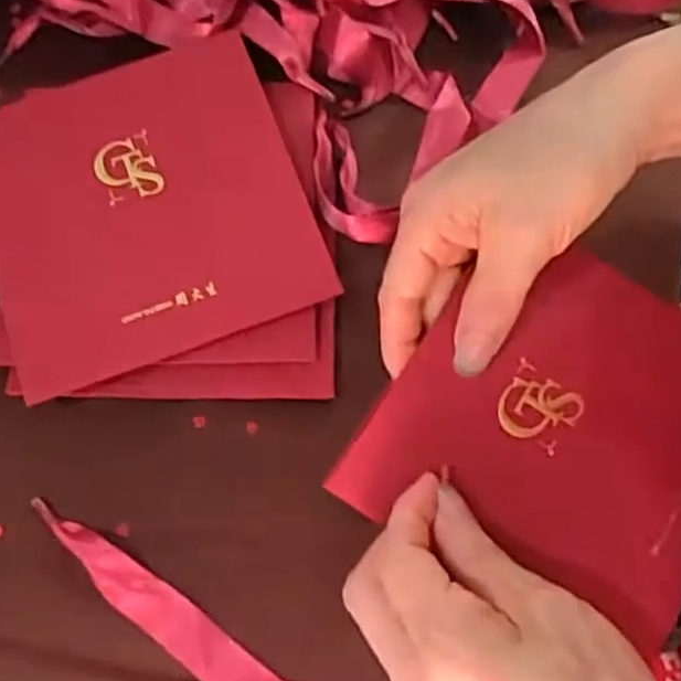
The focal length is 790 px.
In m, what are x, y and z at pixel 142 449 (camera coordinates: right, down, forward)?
(-0.084, 0.046, 0.333)

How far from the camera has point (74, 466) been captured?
1.078 feet

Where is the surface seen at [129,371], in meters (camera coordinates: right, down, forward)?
(-0.088, 0.013, 0.327)

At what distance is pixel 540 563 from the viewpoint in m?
0.30

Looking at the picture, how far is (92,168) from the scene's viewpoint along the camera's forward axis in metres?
0.35

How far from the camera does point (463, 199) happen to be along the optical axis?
0.28 meters

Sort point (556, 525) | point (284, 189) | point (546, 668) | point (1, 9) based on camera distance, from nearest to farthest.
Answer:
point (546, 668), point (556, 525), point (284, 189), point (1, 9)

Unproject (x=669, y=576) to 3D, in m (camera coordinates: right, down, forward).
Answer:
(0.123, 0.088, 0.304)

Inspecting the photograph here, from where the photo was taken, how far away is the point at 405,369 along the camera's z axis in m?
0.30

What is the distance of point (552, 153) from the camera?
0.887ft

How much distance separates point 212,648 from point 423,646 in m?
0.10

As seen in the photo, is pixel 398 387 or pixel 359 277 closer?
pixel 398 387

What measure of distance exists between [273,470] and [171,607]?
6.8 centimetres

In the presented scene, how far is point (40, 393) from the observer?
32.3 cm

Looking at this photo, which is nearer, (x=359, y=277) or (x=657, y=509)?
(x=657, y=509)

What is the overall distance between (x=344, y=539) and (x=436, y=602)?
3.63 inches

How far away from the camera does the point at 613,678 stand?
23.7 cm

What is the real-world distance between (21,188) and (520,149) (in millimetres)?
215

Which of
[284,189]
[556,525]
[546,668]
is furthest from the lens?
[284,189]

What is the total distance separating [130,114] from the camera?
1.163 ft

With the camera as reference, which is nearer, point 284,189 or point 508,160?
point 508,160

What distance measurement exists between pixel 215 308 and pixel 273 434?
5.9cm

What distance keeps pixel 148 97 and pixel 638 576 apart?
28.8 centimetres
